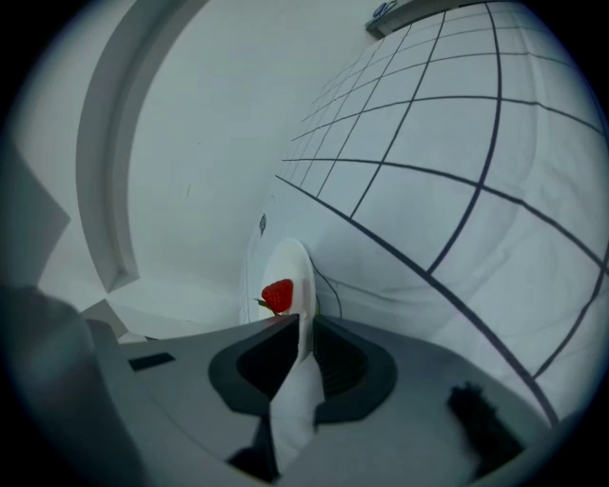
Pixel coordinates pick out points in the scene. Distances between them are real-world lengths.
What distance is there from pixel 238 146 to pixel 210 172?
12.8 centimetres

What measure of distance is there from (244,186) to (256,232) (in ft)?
0.564

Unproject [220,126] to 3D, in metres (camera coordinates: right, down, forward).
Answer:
(-0.265, -0.368, 0.340)

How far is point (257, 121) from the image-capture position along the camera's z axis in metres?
0.366

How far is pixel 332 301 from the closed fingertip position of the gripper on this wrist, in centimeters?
3.1

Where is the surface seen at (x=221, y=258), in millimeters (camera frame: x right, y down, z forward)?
(-383, 70, 605)

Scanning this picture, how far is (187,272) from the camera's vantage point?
591 mm

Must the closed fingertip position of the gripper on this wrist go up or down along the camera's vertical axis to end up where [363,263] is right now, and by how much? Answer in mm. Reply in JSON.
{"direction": "up", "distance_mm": 38}

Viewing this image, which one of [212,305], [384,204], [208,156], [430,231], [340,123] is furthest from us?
[212,305]

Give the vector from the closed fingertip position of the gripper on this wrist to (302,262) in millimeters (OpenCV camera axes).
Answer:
(5, -32, 49)

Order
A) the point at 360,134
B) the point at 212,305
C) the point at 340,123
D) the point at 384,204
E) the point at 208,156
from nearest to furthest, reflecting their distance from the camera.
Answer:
the point at 384,204 < the point at 360,134 < the point at 340,123 < the point at 208,156 < the point at 212,305

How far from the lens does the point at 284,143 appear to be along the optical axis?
16.90 inches

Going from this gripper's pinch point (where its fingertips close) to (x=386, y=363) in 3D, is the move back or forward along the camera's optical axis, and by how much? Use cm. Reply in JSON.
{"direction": "back", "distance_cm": 6.6}

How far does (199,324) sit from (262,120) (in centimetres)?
96.2

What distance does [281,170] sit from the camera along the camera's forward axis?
0.404m

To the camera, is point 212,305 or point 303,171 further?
point 212,305

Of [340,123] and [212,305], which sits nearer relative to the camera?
[340,123]

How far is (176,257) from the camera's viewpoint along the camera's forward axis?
52.9 centimetres

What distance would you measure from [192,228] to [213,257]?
0.162 m

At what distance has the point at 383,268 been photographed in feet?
0.265

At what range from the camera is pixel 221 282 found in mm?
680

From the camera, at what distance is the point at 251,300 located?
1.168ft

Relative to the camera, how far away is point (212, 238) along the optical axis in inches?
21.30

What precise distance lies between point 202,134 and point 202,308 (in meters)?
0.806

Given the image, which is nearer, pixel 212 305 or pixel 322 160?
pixel 322 160

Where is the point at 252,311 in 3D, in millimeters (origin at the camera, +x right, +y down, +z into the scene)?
(-128, 170, 325)
